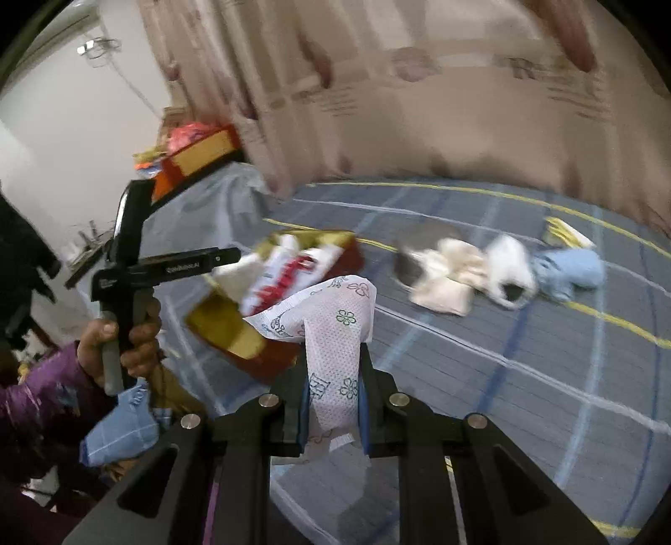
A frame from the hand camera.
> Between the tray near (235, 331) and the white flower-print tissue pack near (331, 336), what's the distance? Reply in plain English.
Just about 28.7 centimetres.
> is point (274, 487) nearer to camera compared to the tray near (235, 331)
Yes
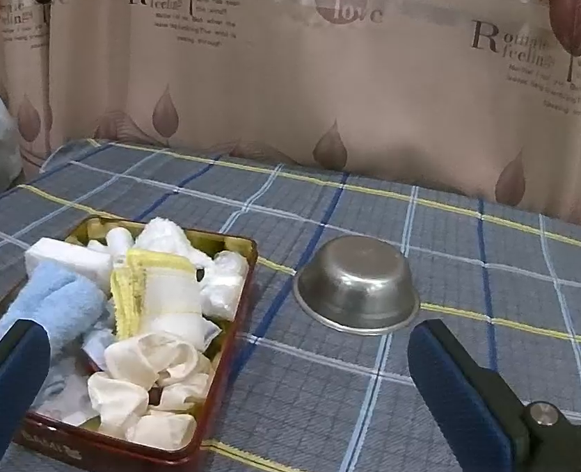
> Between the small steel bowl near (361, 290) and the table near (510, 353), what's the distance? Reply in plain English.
Just about 15.8 centimetres.
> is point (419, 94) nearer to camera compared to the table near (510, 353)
No
